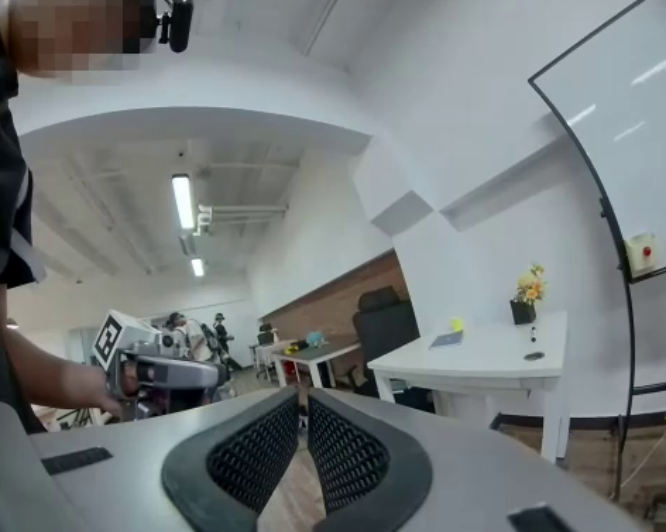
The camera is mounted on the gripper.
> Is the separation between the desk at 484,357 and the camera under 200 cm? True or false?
True
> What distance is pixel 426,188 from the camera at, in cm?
From where the picture was taken, pixel 426,188 is about 129.4 cm away.
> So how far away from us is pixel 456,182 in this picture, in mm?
From the viewpoint of this photo, pixel 456,182 is 1155 mm away.
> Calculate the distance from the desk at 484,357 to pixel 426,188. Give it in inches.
The direct distance between the desk at 484,357 and pixel 426,188 works out to 40.8 in.
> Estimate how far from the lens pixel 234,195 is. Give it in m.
The z-distance from the camera to pixel 234,195 is 3.018 m.
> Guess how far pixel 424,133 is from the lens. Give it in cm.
In this image, the depth of pixel 424,133 is roughly 126.3 cm.
